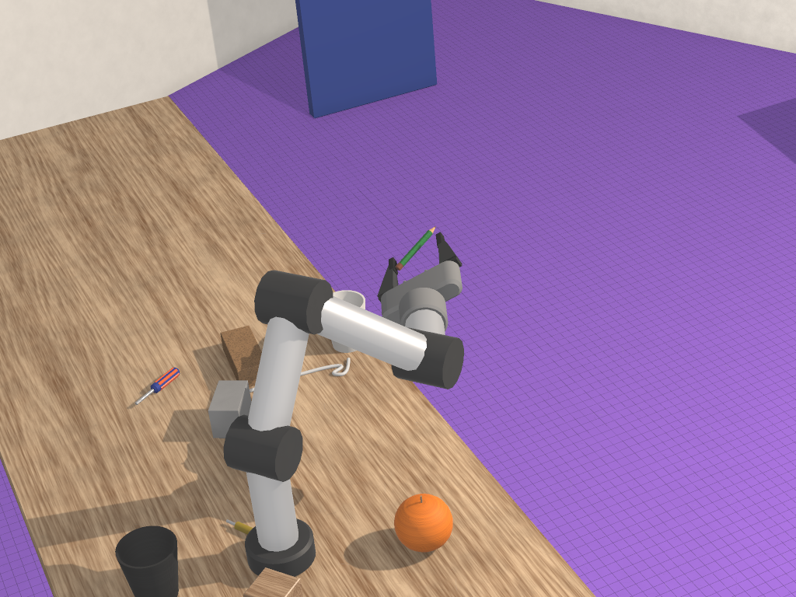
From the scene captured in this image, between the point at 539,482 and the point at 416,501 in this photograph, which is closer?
the point at 416,501

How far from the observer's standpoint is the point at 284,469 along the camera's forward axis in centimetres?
173.7

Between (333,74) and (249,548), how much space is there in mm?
3158

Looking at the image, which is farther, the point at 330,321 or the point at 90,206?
the point at 90,206

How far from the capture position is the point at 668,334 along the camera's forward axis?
11.935 feet

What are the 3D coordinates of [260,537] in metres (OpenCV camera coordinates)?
(-0.171, 0.299, 1.813)

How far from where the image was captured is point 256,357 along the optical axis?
2178 mm

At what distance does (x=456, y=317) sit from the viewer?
378.0cm

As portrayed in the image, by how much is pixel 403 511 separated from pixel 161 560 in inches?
12.25

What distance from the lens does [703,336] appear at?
3.617m

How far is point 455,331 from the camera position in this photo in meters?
3.726

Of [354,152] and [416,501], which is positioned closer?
[416,501]

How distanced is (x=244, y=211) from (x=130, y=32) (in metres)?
2.451

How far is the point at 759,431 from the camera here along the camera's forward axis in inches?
129.59

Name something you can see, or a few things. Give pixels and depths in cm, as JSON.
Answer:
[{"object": "plug", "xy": [240, 526], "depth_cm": 189.7}, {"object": "pencil", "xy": [415, 249], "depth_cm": 205.5}]

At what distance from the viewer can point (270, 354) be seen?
1738mm

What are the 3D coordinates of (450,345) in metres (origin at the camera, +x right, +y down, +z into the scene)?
(0.066, 0.059, 1.826)

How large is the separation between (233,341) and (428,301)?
16.96 inches
